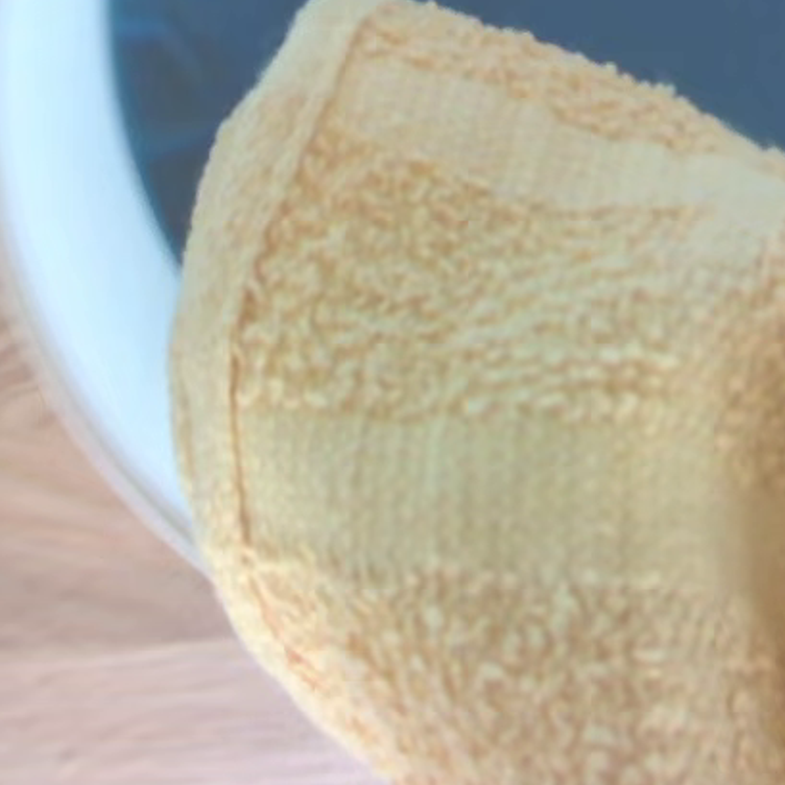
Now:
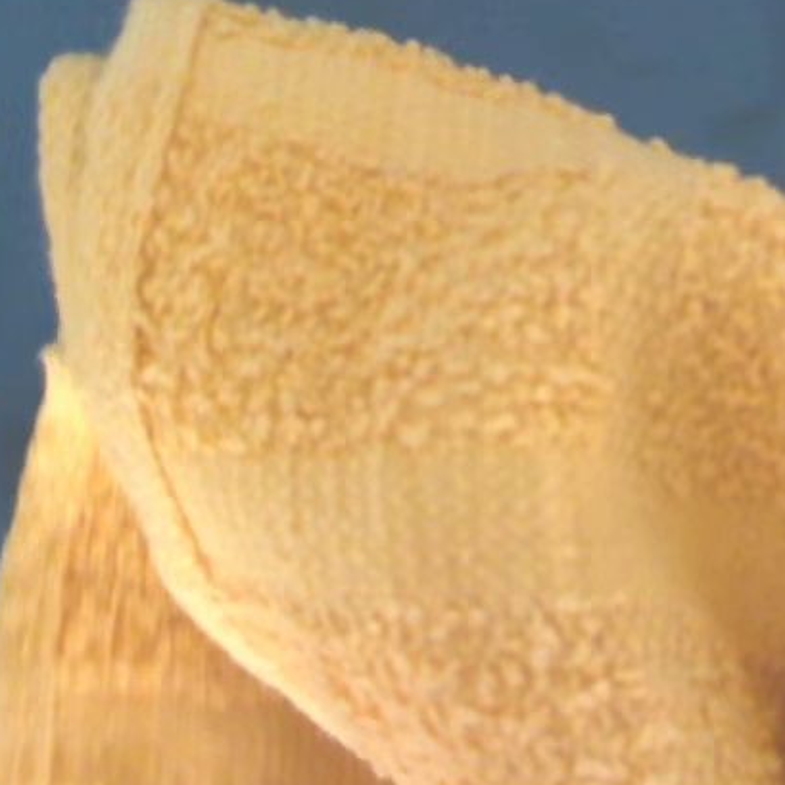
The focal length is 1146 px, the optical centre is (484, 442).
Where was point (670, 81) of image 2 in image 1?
out of view
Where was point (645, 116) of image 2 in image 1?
out of view
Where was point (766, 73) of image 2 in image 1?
out of view
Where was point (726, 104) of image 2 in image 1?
out of view
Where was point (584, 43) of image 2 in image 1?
out of view
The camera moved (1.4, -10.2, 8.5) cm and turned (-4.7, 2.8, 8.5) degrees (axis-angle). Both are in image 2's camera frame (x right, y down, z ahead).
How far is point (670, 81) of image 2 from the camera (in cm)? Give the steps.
Same point in image 1: out of view, so can't triangulate
Depth by eye: about 17.8 cm
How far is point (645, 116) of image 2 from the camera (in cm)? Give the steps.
Same point in image 1: out of view, so can't triangulate
Depth by eye: about 17.9 cm
